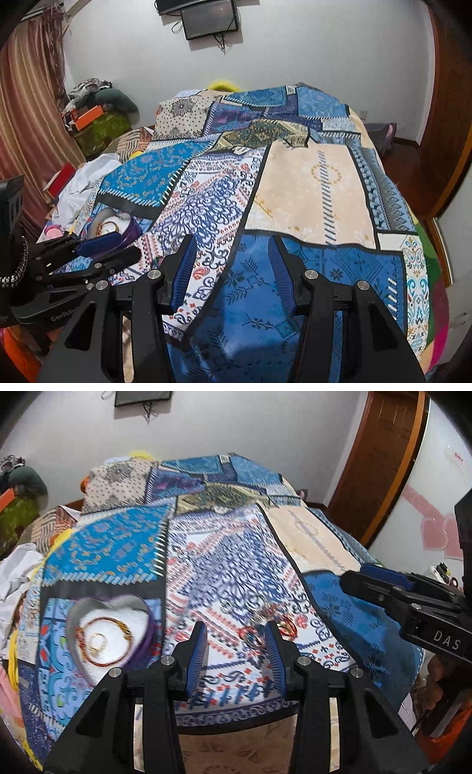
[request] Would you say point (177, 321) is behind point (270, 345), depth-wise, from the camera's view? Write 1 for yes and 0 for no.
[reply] 1
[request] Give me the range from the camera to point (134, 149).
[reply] Maybe 0.974 m.
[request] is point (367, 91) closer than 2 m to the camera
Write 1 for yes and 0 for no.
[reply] 1
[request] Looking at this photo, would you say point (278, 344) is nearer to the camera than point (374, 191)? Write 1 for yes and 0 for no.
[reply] 1
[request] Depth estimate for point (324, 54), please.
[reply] It's about 0.941 m away.
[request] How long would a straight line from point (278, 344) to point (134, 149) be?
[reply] Straight line: 1.140 m.
